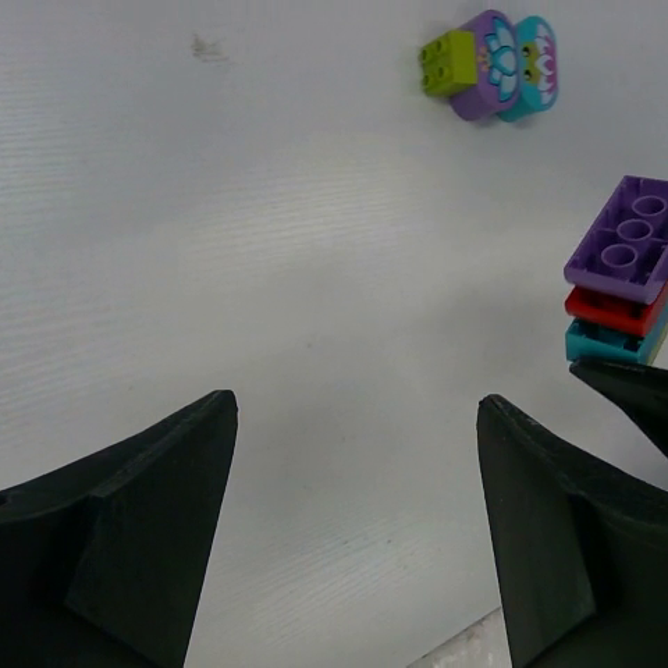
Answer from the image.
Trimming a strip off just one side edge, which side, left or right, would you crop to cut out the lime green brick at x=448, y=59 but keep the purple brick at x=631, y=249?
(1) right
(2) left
2
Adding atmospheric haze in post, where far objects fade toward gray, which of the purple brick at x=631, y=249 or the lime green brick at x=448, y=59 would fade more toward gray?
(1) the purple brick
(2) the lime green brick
2
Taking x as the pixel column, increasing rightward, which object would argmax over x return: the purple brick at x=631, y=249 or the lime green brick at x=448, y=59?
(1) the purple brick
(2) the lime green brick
1
